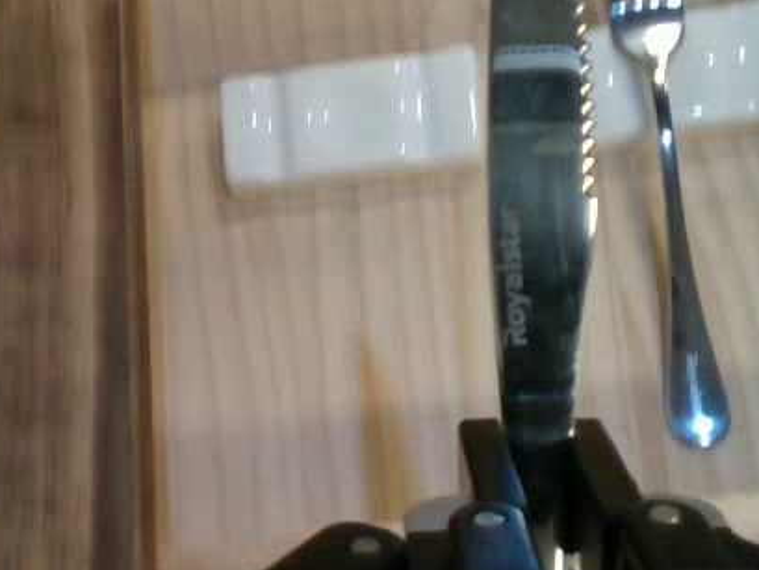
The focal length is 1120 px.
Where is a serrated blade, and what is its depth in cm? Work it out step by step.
Location: (542, 147)
Opposite edges: (491, 146), (591, 142)
Size in pixels = sqrt((591 - 491)^2 + (146 - 142)^2) = 100 px
True size ≈ 1.4 cm
Depth = focal length * true size / size in pixels = 1120 * 1.4 / 100 = 15.7 cm
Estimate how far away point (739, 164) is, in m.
0.430
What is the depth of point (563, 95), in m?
0.162
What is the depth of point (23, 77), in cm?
36.5
